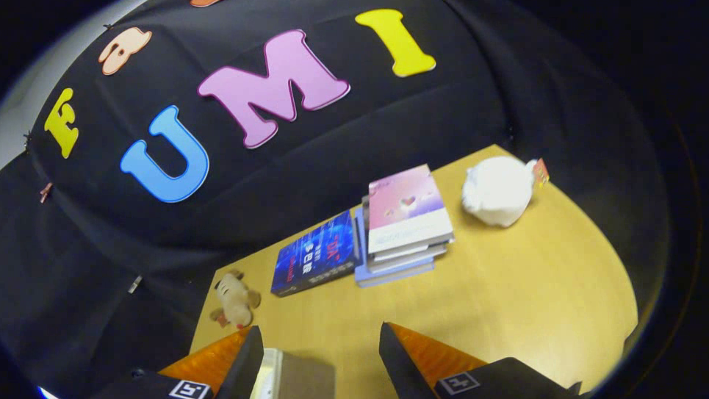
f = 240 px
is the small tan plush toy at (234, 299) further away than 88 centimeters from cam
Reply YES or NO.
=> NO
How much more distant than the yellow wooden table at (505, 305) is the white plush toy at (497, 192)? In cm, please.
=> by 9.4 centimeters
What's the camera depth reading for point (236, 65)? In cm, please.
=> Looks like 50.7 centimeters.
